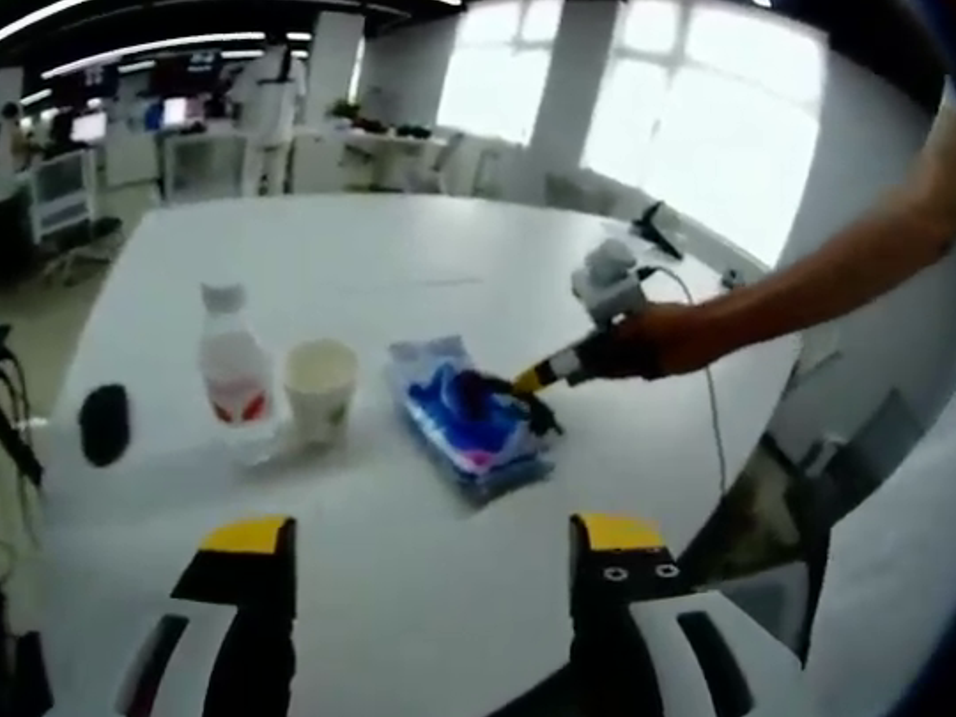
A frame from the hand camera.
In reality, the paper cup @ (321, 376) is 5.6 cm wide.
